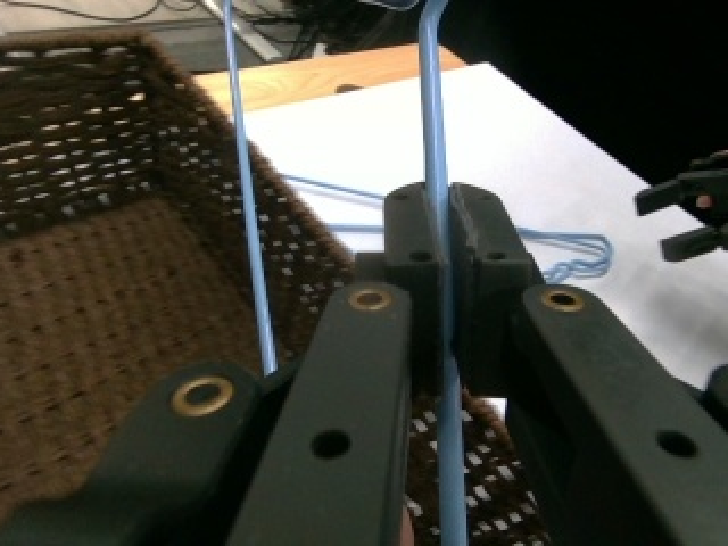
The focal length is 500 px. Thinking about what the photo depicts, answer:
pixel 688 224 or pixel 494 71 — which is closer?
pixel 688 224

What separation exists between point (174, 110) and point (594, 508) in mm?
327

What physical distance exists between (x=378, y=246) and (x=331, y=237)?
0.178 metres

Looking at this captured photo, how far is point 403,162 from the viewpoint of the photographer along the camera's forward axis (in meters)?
0.505

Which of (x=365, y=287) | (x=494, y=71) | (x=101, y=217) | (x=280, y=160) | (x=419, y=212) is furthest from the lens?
(x=494, y=71)

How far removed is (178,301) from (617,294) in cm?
39.0

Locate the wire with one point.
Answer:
(435, 146)

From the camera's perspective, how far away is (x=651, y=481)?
4.7 cm

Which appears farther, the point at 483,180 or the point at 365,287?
the point at 483,180

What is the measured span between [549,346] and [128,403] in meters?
0.275

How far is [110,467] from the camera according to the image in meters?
0.055

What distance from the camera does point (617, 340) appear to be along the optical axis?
0.069m

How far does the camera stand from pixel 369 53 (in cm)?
68.3

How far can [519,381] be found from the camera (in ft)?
0.274

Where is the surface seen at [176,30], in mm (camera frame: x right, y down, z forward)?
(-666, -868, 1827)

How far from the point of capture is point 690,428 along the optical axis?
0.173ft

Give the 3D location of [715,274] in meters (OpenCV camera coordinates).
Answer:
(0.403, 0.001, 0.528)

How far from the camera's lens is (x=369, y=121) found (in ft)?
1.761
